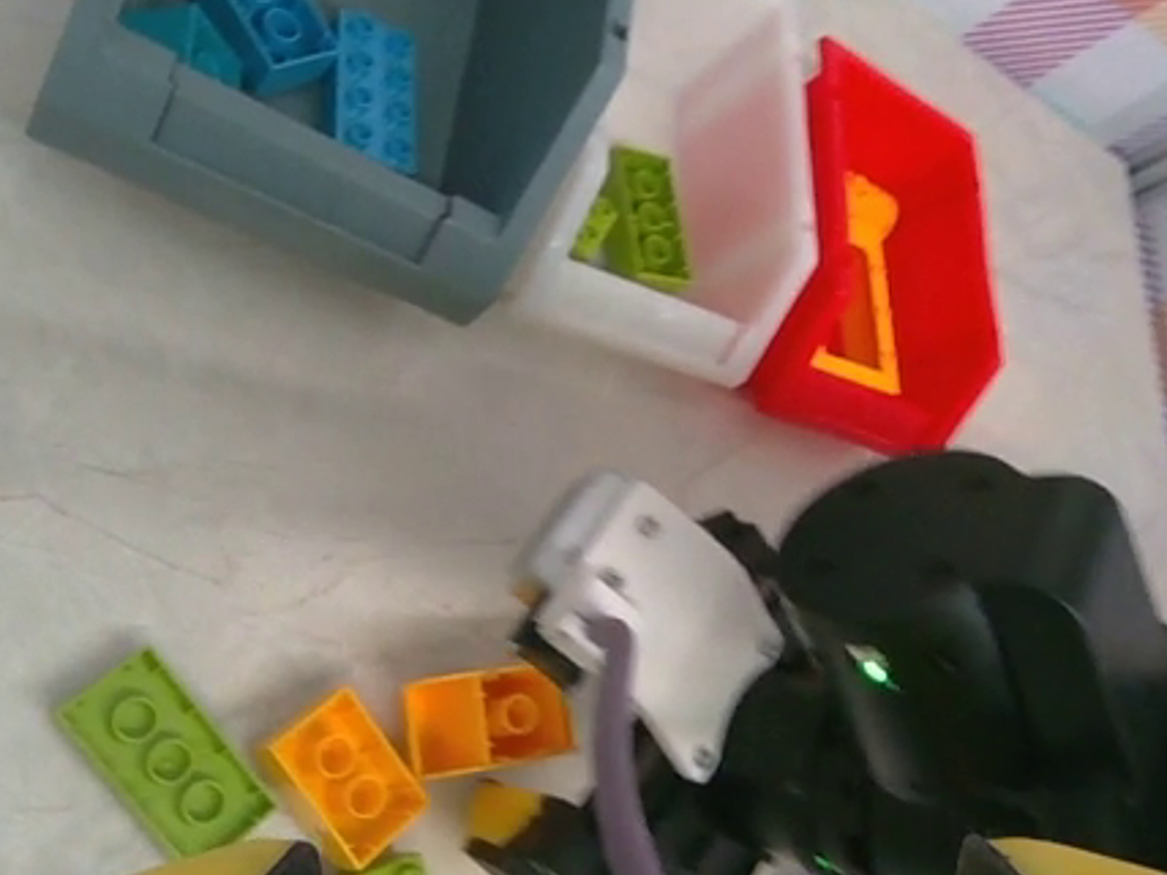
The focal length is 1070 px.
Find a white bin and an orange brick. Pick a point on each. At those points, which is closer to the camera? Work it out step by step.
White bin: pixel (713, 94), depth ≈ 52.0 cm
Orange brick: pixel (336, 761), depth ≈ 33.7 cm
Compare the depths: 33.7 < 52.0
Closer: orange brick
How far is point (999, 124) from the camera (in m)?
0.769
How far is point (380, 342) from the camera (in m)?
0.406
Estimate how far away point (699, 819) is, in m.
0.312
